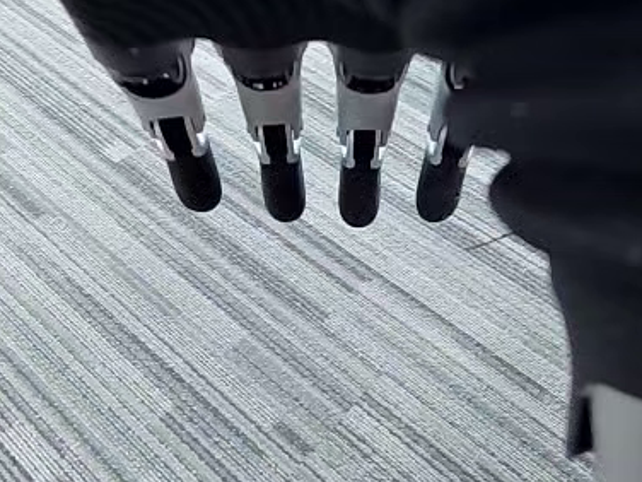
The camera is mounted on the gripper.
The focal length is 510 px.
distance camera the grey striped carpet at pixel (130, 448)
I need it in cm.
Estimated at 50.2 centimetres.

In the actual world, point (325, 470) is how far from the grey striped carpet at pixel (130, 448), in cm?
Around 19.3 centimetres.

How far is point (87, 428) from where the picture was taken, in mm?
Somewhere near 515 millimetres.

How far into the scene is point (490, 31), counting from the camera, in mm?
Roughly 51 millimetres.

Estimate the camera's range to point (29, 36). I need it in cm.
93.4 centimetres, roughly.

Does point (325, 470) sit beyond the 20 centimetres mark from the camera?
yes

